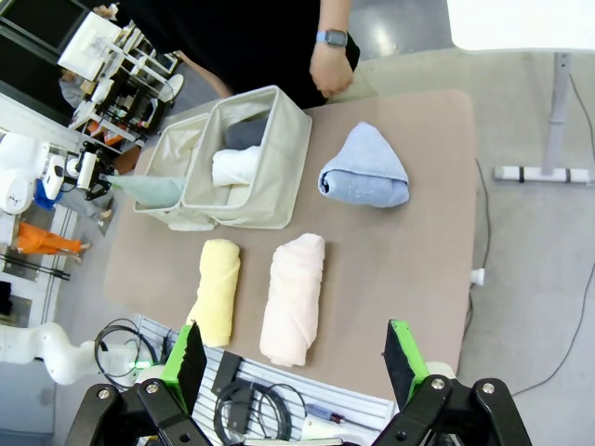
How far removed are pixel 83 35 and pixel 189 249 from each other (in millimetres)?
3249

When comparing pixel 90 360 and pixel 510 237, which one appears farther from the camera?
pixel 510 237

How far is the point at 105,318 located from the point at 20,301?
1951mm

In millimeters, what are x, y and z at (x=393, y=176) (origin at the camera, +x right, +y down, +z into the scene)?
(159, -89, 545)

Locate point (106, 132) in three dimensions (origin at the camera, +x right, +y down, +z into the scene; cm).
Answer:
(-208.4, -105.2, 316.7)

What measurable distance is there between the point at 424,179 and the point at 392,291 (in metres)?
0.209

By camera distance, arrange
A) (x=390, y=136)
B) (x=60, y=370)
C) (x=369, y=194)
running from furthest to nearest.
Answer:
1. (x=60, y=370)
2. (x=390, y=136)
3. (x=369, y=194)

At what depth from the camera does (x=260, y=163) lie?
62.2 centimetres

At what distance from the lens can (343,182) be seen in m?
0.474

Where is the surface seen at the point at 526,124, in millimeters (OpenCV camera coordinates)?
(1086, -496, 1300)

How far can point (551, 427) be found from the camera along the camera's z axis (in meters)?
0.887

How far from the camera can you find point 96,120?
2.934 m

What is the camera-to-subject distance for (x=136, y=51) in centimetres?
311.7

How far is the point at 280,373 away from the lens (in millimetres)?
782

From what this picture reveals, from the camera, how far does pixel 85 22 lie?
249.8cm

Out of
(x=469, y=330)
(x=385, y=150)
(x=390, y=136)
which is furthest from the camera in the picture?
(x=469, y=330)

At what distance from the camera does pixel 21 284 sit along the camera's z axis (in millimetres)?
3355

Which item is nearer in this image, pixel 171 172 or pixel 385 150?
pixel 385 150

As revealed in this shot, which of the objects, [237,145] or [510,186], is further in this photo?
[510,186]

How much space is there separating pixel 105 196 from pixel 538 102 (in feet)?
13.074

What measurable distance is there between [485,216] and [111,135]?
3521 mm

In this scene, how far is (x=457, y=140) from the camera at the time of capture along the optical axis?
0.568m

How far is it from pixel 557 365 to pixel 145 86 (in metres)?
3.846
